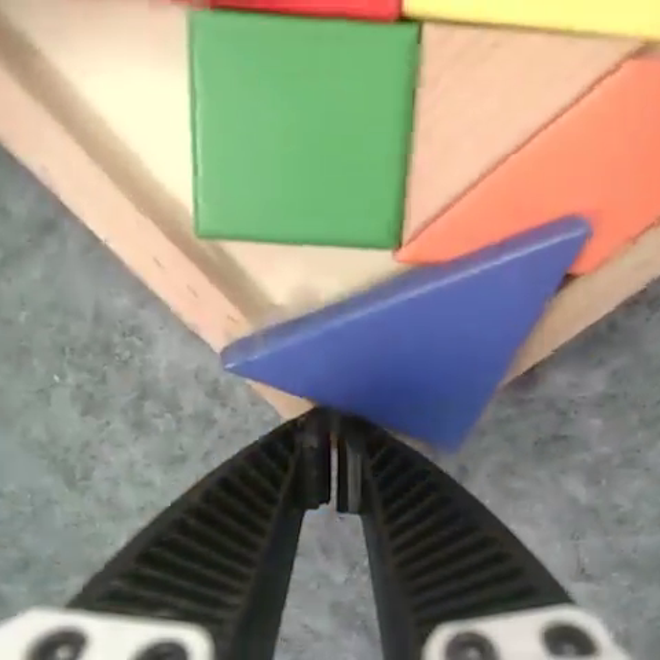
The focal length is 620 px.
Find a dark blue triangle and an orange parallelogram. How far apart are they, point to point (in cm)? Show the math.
Dark blue triangle: pixel (410, 349), depth ≈ 11.1 cm
Orange parallelogram: pixel (615, 138), depth ≈ 10.1 cm
Difference in the image plane ≈ 4.7 cm
Depth difference = 11.1 - 10.1 = 1.0 cm
Straight-line distance = √(difference in the image plane² + depth difference²) = √(4.7² + 1.0²) = 4.8 cm
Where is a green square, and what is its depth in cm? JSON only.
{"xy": [304, 127], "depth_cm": 9.9}
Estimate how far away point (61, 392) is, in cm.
12.8
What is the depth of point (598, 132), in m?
0.100
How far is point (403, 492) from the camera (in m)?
0.104
